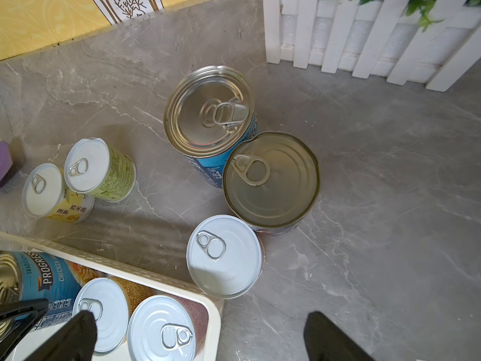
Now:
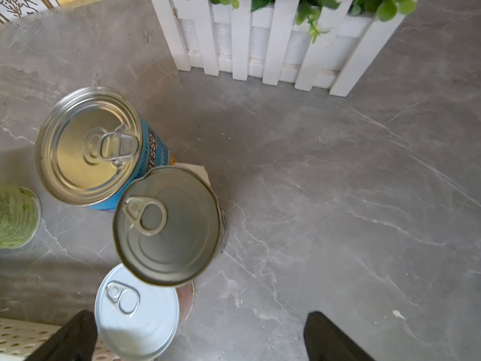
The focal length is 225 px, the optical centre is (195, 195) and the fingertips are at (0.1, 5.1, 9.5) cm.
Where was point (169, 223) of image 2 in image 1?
[271, 178]
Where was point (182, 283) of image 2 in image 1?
[277, 228]
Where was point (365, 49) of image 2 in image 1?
[476, 42]
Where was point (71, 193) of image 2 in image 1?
[187, 149]
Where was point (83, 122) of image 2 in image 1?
[203, 94]
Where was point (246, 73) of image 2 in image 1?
[336, 66]
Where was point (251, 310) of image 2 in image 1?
[319, 284]
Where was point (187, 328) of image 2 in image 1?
[255, 290]
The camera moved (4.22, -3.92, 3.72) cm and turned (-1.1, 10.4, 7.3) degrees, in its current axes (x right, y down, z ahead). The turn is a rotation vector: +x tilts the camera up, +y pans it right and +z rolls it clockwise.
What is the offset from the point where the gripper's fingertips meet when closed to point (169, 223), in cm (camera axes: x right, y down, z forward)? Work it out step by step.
In image 1: (271, 178)
Lens distortion: small
Without the rotation = (271, 178) rotated by (1.1, -10.4, -7.3) degrees = (225, 168)
Shift in x = 225 - 169 = 56 px
Pixels from centre = 225 - 195 = 30 px
Depth = (focal length × move right - pixels from centre × move ahead) / shift = (225 × 4.22 - 30 × 3.72) / 56 = (949.5 - 111.6) / 56 = 837.9 / 56 = 15.0 cm
Right of the camera ≈ -1.8 cm
Down from the camera ≈ 1.7 cm
From the fingertips = (right, down, depth) - fingertips = (-1.8, 1.7, 15.0) - (0.1, 5.1, 9.5) = (-1.9, -3.4, 5.5) cm
Between the fingers? no
